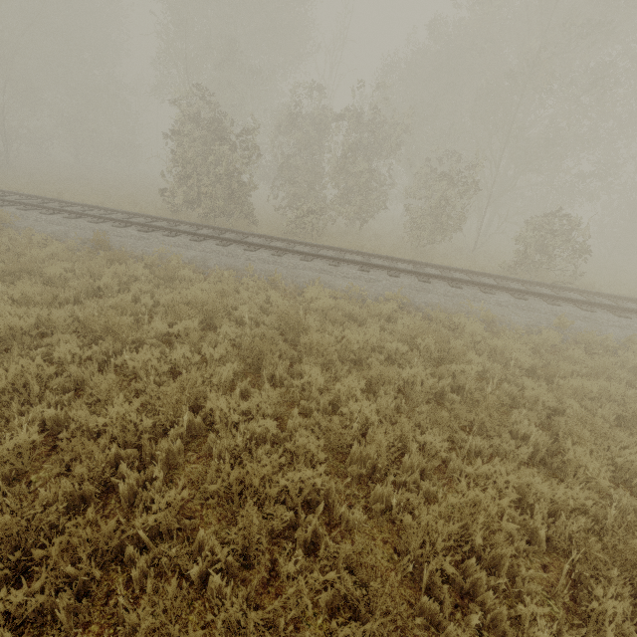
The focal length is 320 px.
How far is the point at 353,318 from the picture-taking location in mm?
8312

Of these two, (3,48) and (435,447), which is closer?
(435,447)

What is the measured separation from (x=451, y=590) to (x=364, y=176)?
15620 millimetres

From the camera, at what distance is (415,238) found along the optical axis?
15.8 m

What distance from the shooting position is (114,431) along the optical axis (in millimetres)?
3652

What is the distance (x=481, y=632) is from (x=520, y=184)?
3112 centimetres

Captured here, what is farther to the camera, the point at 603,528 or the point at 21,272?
the point at 21,272

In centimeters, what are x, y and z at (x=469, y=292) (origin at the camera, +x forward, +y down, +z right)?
(996, -82, 472)

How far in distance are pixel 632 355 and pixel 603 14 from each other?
18.5m

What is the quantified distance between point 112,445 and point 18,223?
459 inches

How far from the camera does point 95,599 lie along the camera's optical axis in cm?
267

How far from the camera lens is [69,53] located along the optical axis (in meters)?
29.5

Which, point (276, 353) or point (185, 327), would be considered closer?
point (276, 353)

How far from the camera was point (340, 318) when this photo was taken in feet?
24.5

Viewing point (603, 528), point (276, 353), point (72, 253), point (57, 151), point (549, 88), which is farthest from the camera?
point (57, 151)

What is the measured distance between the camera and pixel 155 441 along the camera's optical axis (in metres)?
4.19

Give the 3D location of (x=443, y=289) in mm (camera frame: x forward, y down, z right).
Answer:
(9953, -918, 3903)

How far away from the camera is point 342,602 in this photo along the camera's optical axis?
2883 millimetres

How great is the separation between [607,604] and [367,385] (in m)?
3.44

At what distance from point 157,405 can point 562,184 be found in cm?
2506

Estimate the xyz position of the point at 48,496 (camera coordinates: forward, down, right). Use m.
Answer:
(3.09, 1.72, -2.62)

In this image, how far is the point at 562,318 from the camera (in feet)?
28.2

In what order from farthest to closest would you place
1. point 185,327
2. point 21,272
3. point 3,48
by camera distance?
point 3,48 > point 21,272 > point 185,327
